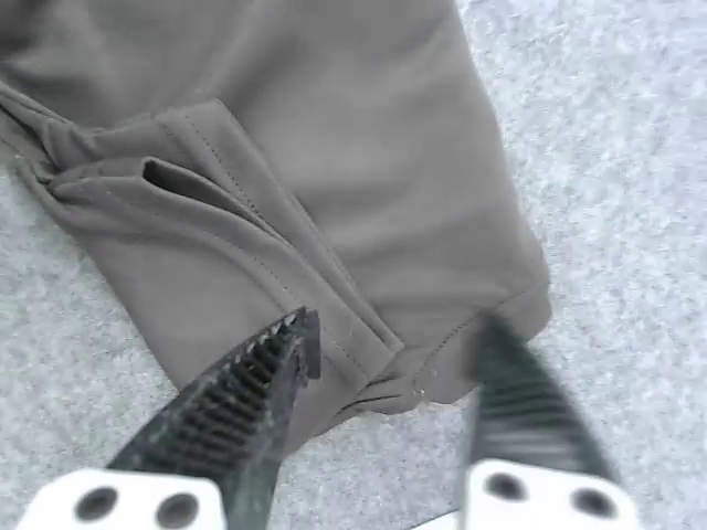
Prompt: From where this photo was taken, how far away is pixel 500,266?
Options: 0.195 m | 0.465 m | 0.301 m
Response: 0.195 m

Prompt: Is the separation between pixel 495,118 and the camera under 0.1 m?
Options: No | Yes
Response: No

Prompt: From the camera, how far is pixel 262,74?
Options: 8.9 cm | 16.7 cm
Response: 16.7 cm

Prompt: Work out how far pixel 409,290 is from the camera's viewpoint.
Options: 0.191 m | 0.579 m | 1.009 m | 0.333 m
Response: 0.191 m

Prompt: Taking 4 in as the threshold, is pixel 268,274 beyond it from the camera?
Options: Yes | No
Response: Yes

